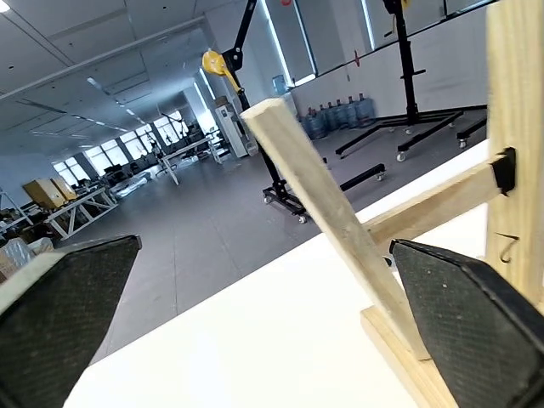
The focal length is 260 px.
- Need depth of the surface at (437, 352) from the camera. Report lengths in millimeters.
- About 75 mm.
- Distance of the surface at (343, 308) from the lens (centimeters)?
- About 30.0 cm.
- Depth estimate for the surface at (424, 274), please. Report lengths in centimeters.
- About 7.9 cm.
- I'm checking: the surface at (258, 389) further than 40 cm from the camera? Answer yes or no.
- No.
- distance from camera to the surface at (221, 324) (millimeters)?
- About 358 mm.
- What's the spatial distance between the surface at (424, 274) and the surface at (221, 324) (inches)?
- About 12.9 in.
